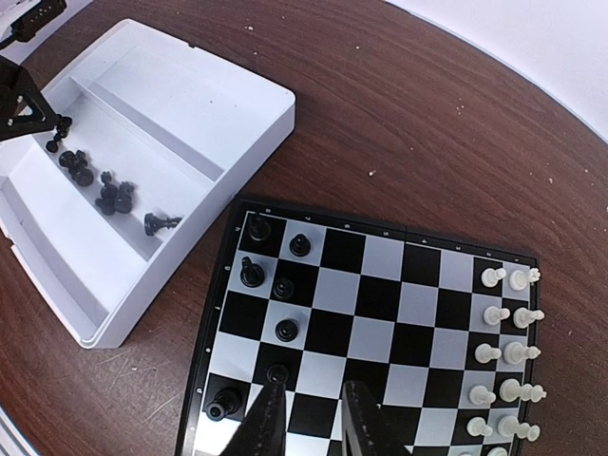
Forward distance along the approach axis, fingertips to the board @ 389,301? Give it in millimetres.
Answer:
128 millimeters
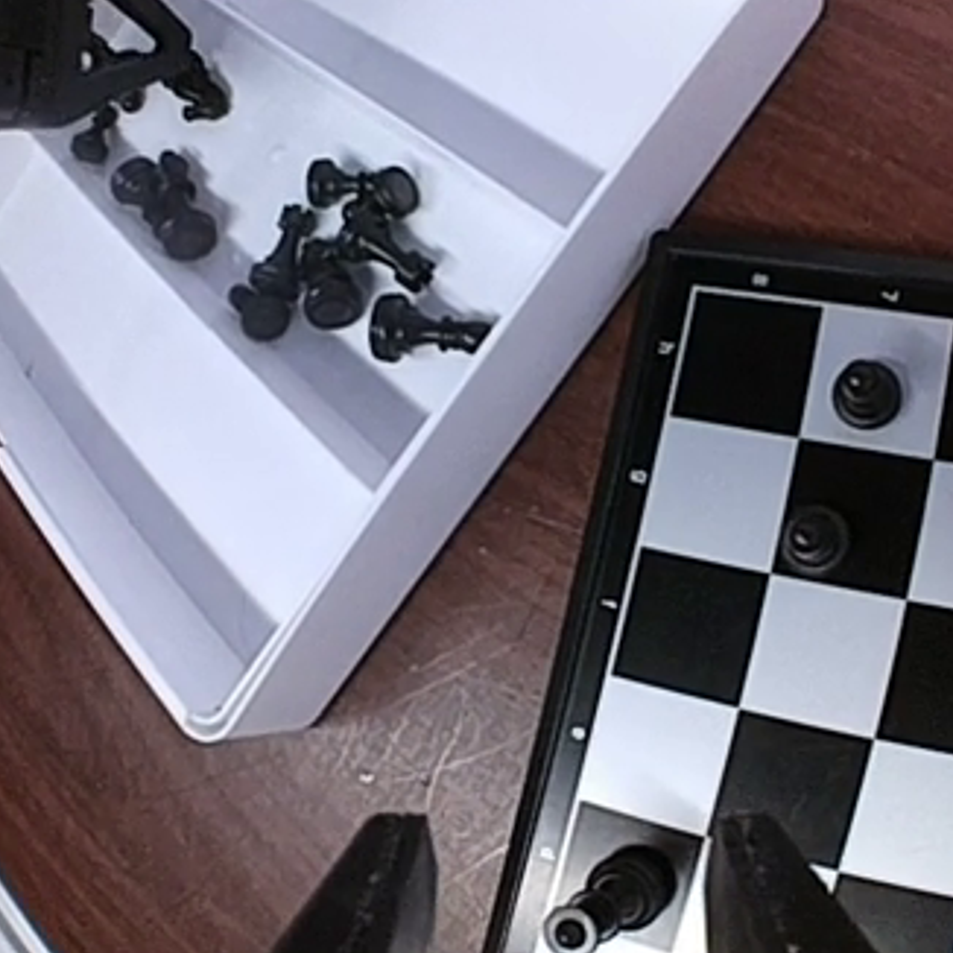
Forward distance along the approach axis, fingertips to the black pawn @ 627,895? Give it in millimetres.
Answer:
68 millimeters
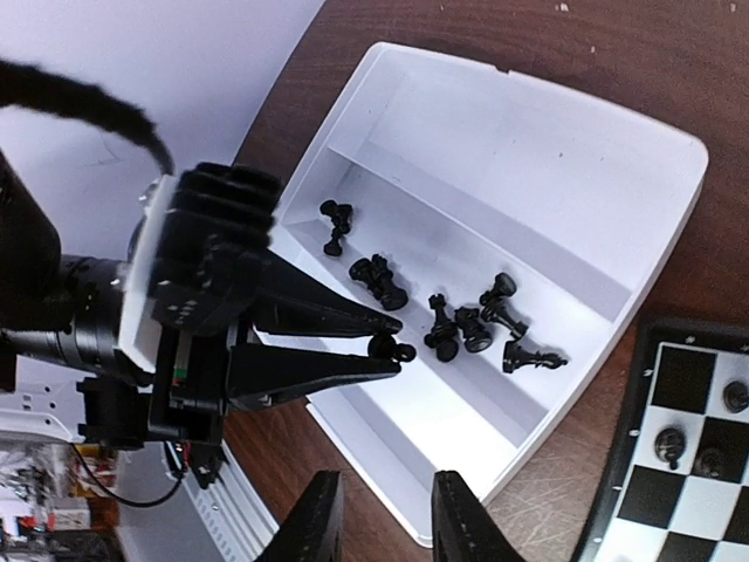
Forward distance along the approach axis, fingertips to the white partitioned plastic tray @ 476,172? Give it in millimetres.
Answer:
213 millimeters
